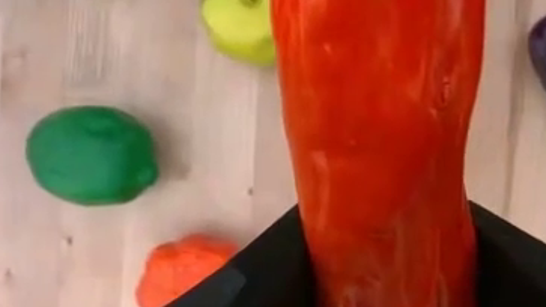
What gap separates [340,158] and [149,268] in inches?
11.11

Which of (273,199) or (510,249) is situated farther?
(273,199)

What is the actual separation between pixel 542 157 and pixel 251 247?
322 millimetres

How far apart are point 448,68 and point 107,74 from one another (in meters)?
0.346

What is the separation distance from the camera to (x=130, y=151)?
1.067 feet

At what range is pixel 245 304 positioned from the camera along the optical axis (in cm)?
6.4

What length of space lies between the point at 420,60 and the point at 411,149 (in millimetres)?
13

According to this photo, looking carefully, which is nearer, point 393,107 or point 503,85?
point 393,107

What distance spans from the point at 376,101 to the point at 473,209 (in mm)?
40

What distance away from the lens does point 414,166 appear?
7.0 centimetres

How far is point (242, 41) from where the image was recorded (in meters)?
0.305

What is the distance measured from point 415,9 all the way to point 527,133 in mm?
319

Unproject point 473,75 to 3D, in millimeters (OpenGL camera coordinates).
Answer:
(31, 12, -71)

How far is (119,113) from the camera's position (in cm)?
33.9

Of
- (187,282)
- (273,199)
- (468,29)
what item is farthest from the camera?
(273,199)

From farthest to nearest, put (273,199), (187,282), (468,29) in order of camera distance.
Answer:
(273,199)
(187,282)
(468,29)

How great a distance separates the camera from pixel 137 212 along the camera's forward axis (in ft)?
1.242

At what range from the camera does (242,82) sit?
1.194 feet

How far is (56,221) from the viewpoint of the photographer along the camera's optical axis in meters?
0.387

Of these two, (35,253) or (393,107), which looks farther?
(35,253)

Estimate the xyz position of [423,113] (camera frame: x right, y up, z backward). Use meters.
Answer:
(0.022, 0.006, -0.068)

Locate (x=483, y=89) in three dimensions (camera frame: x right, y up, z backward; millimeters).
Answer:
(155, 47, -339)

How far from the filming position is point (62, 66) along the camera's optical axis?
382 millimetres
